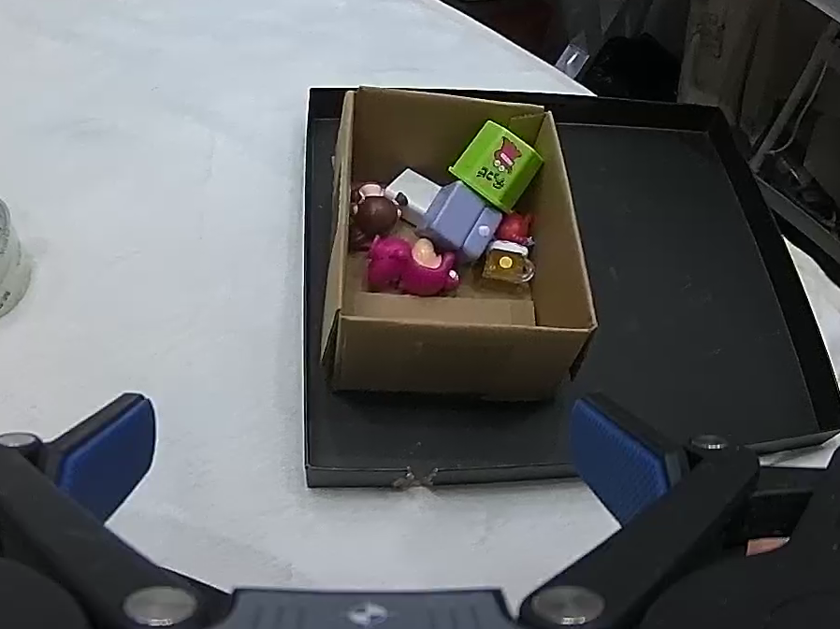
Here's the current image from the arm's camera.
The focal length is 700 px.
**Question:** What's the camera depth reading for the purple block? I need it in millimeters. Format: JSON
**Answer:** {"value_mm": 460}

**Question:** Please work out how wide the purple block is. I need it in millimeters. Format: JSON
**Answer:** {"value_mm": 47}

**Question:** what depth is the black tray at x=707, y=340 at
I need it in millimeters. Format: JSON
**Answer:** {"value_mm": 476}

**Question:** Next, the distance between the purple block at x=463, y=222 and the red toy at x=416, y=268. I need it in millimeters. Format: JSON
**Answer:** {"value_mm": 44}

